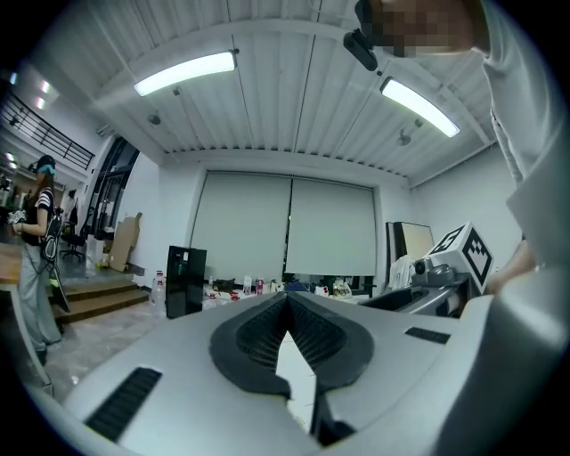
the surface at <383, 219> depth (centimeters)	234
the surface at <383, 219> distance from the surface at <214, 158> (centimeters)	356
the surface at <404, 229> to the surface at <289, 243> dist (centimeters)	216
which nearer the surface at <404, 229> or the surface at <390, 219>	surface at <404, 229>
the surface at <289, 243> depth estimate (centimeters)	238
